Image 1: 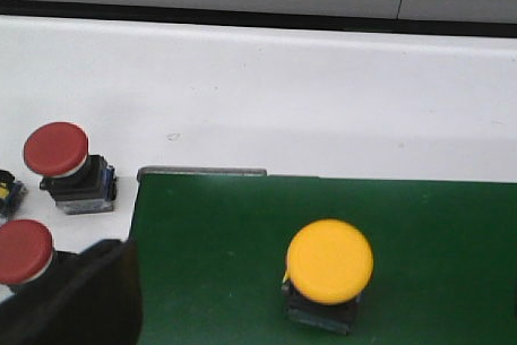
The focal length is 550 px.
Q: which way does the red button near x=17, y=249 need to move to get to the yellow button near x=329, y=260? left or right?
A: right
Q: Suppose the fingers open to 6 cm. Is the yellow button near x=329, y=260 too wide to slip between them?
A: nope
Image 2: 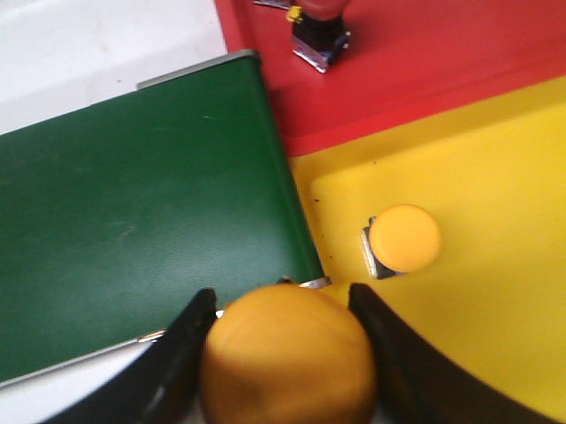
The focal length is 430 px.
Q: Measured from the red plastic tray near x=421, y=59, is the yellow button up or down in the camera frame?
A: down
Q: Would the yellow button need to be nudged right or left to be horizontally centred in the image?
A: left
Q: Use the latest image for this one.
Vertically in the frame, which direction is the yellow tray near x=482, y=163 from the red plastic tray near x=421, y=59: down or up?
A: down
